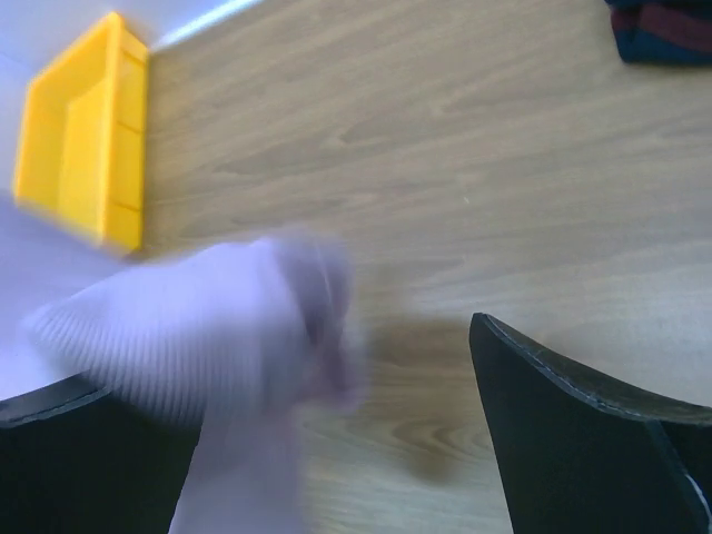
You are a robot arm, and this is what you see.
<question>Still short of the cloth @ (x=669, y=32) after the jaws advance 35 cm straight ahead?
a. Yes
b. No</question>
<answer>b</answer>
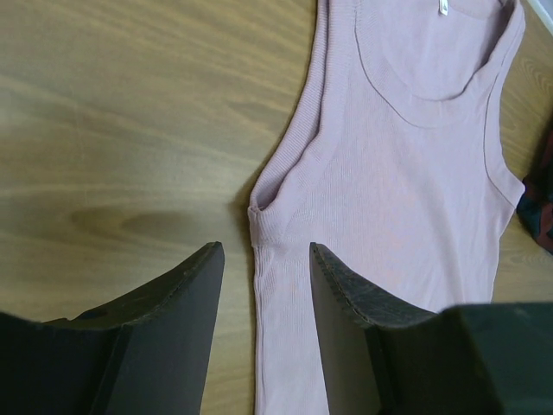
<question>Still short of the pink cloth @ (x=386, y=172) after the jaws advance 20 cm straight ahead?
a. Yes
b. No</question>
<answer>b</answer>
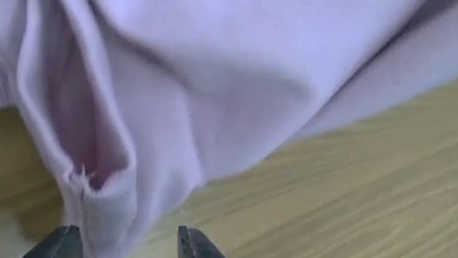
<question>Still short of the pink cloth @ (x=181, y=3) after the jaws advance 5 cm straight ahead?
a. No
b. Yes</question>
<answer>b</answer>
